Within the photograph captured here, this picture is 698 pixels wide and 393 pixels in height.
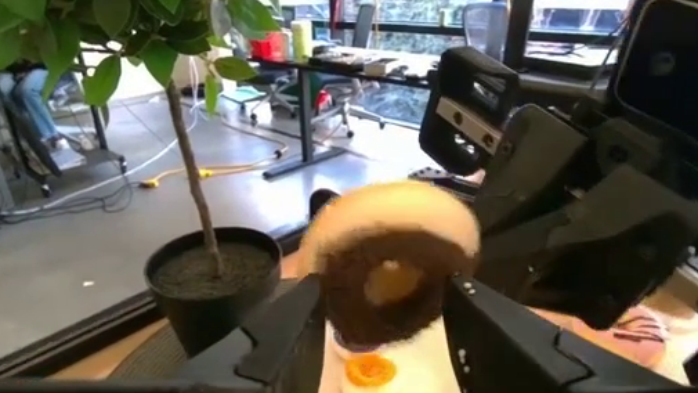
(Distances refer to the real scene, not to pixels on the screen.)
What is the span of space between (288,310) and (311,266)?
1.22 inches

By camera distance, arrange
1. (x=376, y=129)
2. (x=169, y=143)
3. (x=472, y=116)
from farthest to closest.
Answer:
(x=376, y=129) → (x=169, y=143) → (x=472, y=116)

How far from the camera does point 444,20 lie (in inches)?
160.94

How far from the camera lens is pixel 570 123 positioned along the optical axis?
0.565 feet

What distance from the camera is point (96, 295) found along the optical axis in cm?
219.8

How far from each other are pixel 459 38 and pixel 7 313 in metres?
3.821

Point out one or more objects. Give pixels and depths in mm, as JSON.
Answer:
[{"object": "tan underside", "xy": [390, 277], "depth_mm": 112}]

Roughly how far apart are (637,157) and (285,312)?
0.140m

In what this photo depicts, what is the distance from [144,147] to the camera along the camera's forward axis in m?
4.302

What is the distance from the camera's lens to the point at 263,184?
356.1cm

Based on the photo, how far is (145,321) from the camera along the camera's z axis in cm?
47.4

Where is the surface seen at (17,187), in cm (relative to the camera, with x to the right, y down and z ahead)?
(-252.8, -6.8, 335.5)

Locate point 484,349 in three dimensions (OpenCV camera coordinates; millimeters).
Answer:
(25, 28, 80)

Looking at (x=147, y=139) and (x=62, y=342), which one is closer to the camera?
(x=62, y=342)

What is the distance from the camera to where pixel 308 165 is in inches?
158.01

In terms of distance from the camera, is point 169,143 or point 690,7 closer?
point 690,7

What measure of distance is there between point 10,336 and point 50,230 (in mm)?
1076

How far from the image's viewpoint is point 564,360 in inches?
2.50
